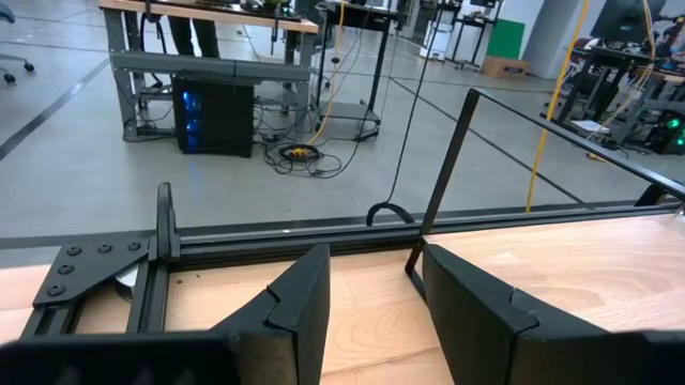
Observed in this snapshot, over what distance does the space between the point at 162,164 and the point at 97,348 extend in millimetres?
2334

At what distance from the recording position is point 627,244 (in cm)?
40.9

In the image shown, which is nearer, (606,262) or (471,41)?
(606,262)

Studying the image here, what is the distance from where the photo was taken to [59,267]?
23.4cm

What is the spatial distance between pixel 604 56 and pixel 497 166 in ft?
7.112

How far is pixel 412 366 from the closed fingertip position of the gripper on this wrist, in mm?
166

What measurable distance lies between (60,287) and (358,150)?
8.420ft

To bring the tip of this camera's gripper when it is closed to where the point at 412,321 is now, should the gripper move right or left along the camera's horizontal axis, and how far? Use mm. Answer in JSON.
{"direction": "right", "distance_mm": 43}

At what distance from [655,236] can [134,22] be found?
8.589 feet

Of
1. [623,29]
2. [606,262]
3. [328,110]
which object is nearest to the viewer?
[606,262]

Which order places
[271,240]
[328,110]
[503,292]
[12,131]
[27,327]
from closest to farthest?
[503,292] → [27,327] → [271,240] → [12,131] → [328,110]

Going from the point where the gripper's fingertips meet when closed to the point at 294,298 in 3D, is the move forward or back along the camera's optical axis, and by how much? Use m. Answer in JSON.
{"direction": "back", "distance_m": 0.039}

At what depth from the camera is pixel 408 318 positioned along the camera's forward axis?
0.274 meters

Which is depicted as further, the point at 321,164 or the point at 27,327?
the point at 321,164

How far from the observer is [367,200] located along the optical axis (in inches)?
83.55

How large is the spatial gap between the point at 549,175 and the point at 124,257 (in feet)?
10.981

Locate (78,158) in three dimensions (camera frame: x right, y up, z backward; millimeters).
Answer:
(-1543, 217, -1982)

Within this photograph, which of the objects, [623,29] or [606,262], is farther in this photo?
[623,29]

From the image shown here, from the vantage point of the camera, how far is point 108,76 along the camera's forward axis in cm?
323.6

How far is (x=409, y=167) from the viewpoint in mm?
2654

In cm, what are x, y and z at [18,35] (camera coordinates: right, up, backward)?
(-338.4, 166.4, -356.3)

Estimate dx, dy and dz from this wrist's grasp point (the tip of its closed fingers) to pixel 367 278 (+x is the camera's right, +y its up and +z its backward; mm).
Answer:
(9, -53, -196)

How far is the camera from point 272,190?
2039 millimetres

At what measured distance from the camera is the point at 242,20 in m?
2.058

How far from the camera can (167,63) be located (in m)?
2.074

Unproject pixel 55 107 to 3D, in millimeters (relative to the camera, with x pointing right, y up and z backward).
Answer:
(-2124, 650, -2506)

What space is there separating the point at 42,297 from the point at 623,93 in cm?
505.2
